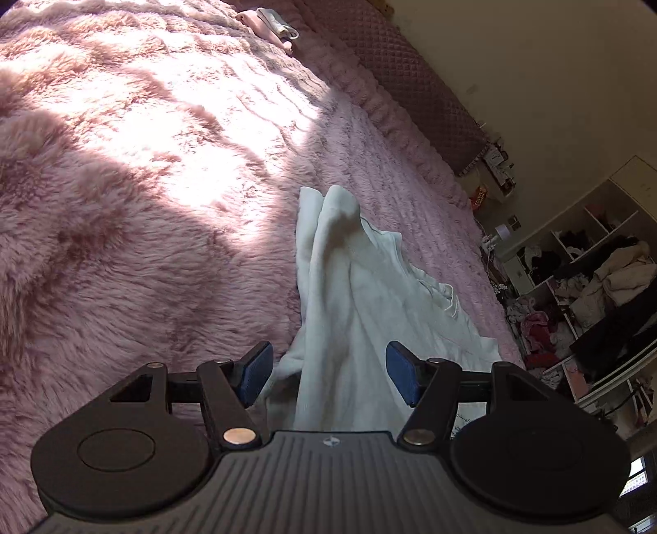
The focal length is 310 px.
Operator: does the camera sit more than 86 inches from the surface at (488, 286)
Write 1 for yes and 0 for no.
Robot: 0
Operator: Pick the farther one: the surface at (150, 236) or the surface at (238, 80). Reply in plain English.
Robot: Of the surface at (150, 236) and the surface at (238, 80), the one sitting further away is the surface at (238, 80).
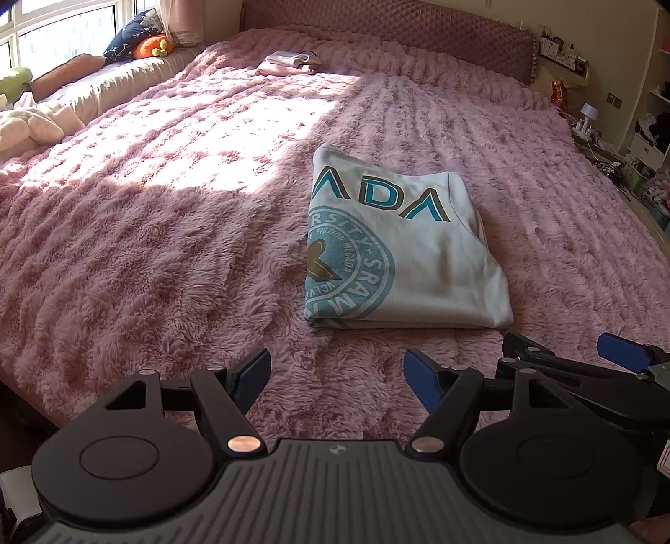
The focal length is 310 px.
Operator: does the camera sit more than 5.8 inches from the surface at (483, 348)
Write 1 for yes and 0 for no.
Robot: 1
Operator: Pick the farther one: the surface at (103, 80) or the surface at (547, 283). Reply in plain English.
Robot: Of the surface at (103, 80) and the surface at (547, 283), the one sitting further away is the surface at (103, 80).
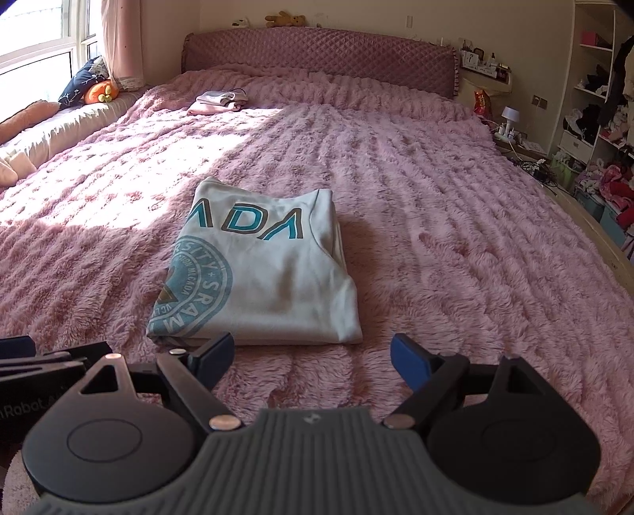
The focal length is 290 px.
Operator: does the camera sit more than 10 inches from the surface at (414, 302)
Write 1 for yes and 0 for no.
Robot: 1
Operator: Pick the farther one: the surface at (463, 102) or the surface at (271, 269). Reply in plain English.
Robot: Of the surface at (463, 102) and the surface at (271, 269), the one sitting further away is the surface at (463, 102).
